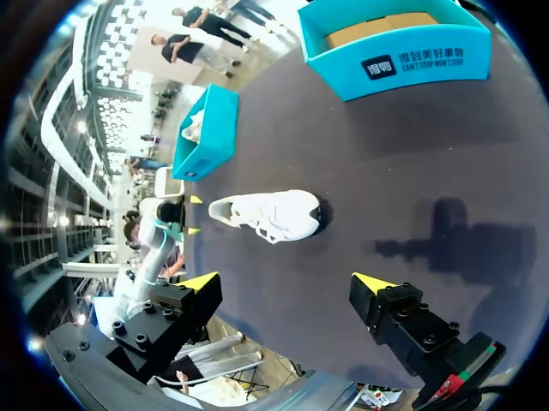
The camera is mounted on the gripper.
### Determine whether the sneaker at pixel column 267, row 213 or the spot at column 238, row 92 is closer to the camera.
It's the sneaker at pixel column 267, row 213.

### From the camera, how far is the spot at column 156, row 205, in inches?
Its depth is about 23 in.

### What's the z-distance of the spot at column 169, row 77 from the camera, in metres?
I'd estimate 3.73 m.

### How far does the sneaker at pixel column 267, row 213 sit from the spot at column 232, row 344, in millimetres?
Just about 2232 mm.

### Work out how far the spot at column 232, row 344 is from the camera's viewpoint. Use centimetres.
Maybe 171 cm.

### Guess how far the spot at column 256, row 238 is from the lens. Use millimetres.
494 mm from the camera.

